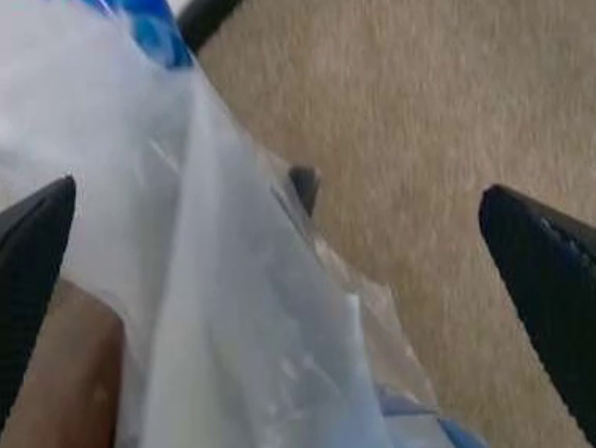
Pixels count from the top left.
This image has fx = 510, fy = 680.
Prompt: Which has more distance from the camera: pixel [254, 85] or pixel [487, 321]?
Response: pixel [254, 85]

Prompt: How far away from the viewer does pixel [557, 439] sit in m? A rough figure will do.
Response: approximately 0.42 m

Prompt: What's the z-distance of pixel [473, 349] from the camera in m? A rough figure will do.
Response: approximately 0.44 m

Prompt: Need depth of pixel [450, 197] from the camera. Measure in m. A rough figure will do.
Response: approximately 0.47 m

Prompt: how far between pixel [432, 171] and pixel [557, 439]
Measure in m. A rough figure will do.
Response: approximately 0.18 m

